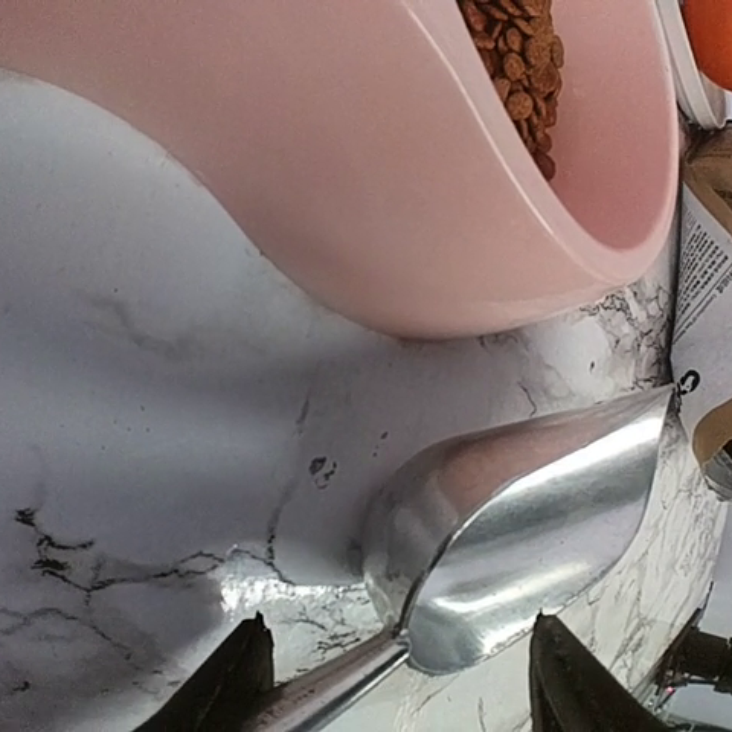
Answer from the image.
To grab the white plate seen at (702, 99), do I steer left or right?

Easy: right.

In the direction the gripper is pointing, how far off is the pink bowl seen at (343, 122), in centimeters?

1.5 cm from the fingertips.

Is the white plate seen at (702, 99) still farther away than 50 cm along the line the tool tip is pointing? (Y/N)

N

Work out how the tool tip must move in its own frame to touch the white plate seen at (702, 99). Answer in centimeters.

It's 21.9 cm to the right, 14.8 cm up and 28.4 cm forward.

